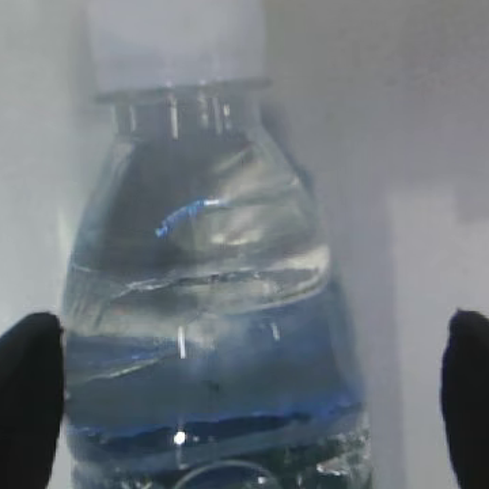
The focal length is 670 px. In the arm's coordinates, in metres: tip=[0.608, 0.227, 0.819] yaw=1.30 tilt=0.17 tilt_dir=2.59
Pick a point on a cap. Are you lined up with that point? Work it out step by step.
Cap: at (169, 33)
Where the gripper would land: (242, 277)
Offset right in the image ≈ -0.014 m
Offset up in the image ≈ 0.057 m
Image right, in the arm's axes = (cos(yaw), sin(yaw)) = (cos(1.30), sin(1.30)) = (0.267, 0.964)
Image up, in the arm's axes = (-sin(yaw), cos(yaw)) = (-0.964, 0.267)
Move = offset right × image right + offset up × image up = -0.014 × (0.267, 0.964) + 0.057 × (-0.964, 0.267) = (-0.059, 0.002) m
New position = tip + move = (0.608, 0.227) + (-0.059, 0.002) = (0.549, 0.229) m
Length of the move = √((-0.059)² + 0.002²) = 0.059 m
Lined up (within 0.02 m)? 0.059 ≥ 0.02, so no
